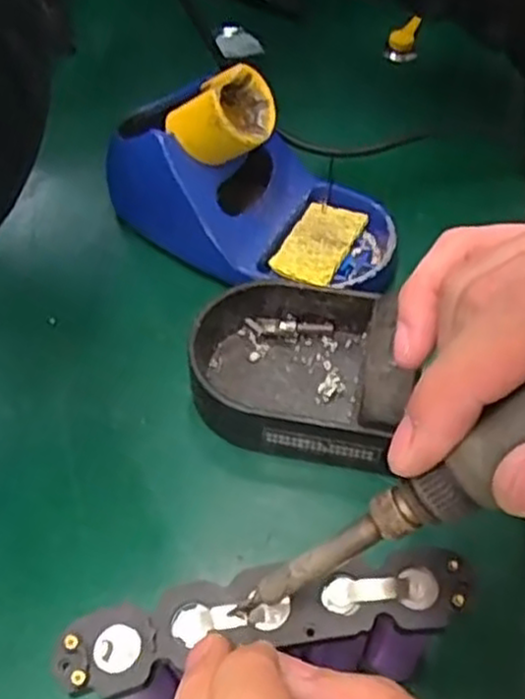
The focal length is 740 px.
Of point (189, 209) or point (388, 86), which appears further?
point (388, 86)

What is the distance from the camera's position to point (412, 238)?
411 millimetres

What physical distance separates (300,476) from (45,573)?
11.0cm

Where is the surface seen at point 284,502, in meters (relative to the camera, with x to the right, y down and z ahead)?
(0.009, 0.065, 0.313)

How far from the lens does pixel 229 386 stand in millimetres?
343

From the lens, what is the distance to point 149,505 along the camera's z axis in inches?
12.36

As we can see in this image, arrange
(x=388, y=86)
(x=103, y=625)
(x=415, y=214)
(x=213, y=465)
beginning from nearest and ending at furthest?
(x=103, y=625) < (x=213, y=465) < (x=415, y=214) < (x=388, y=86)

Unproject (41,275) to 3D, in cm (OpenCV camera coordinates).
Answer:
(-11.5, -3.8, 39.2)

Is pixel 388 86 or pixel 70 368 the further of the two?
pixel 388 86

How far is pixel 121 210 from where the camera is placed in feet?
1.34

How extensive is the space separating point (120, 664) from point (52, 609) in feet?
0.30

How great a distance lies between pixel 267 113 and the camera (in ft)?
1.14

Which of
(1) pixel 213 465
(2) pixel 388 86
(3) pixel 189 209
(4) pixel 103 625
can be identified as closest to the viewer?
(4) pixel 103 625

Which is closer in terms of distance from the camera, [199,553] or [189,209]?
[199,553]

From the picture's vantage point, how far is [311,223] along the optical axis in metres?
0.39

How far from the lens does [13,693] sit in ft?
0.89

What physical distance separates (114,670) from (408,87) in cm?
43.5

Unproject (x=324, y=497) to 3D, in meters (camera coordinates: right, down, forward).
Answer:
(0.027, 0.063, 0.313)

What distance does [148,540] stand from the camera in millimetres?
304

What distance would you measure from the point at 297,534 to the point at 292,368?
8.0cm

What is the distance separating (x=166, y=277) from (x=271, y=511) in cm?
14.2

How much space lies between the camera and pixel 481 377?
15.9 cm

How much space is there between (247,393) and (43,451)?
0.305ft
